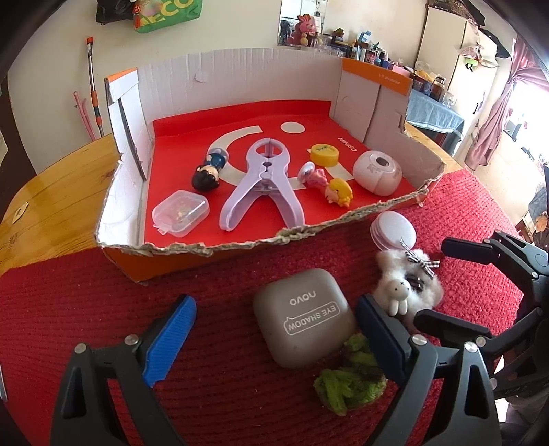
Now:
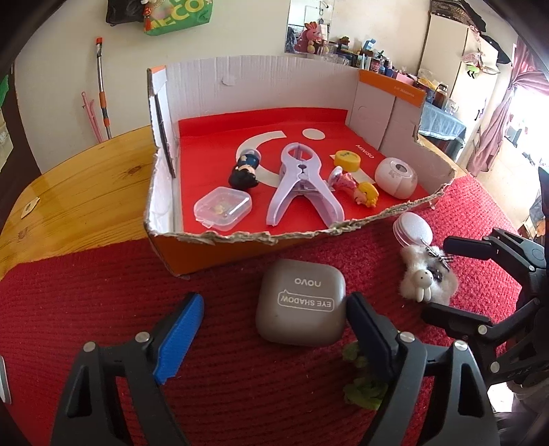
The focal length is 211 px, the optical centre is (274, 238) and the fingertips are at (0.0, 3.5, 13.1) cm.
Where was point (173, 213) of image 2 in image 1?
[138, 217]
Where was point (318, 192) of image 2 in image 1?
[280, 192]
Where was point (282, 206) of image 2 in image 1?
[240, 209]
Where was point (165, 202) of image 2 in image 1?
[125, 209]
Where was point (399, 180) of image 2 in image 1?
[379, 175]
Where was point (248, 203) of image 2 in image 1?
[204, 207]
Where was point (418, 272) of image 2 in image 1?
[392, 282]
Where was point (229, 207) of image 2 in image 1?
[188, 211]
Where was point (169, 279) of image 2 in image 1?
[130, 285]
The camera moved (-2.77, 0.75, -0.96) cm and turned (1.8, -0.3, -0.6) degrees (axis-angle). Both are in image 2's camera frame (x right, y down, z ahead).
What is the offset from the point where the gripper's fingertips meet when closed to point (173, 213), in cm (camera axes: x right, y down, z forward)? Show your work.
In image 1: (138, 217)
Lens distortion: too large to triangulate
Depth ≈ 15.4 cm
Right of the camera ≈ -8.1 cm
Down from the camera ≈ -2.0 cm
Offset = (right, down, depth) - fingertips = (-8.1, -2.0, 15.4) - (0.0, 3.5, 13.1) = (-8.1, -5.5, 2.3) cm
Would the fingertips close on that exact spot? no
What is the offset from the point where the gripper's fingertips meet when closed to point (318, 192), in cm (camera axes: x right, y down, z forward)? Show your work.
In image 1: (280, 192)
Lens distortion: small
Corrected for the turn = (280, 192) rotated by (-1.8, 0.3, 0.6) degrees = (282, 199)
Parallax in x = 282 - 318 = -36 px
Pixels from centre = 282 - 274 = 8 px
Depth = (focal length × move right - pixels from centre × move ahead) / parallax = (211 × (-2.77) - 8 × (-0.96)) / (-36) = (-584.47 - (-7.68)) / (-36) = -576.79 / (-36) = 16.0 cm
Right of the camera ≈ 3.5 cm
Down from the camera ≈ -3.5 cm
Offset = (right, down, depth) - fingertips = (3.5, -3.5, 16.0) - (0.0, 3.5, 13.1) = (3.5, -7.0, 2.9) cm
Would the fingertips close on that exact spot? no
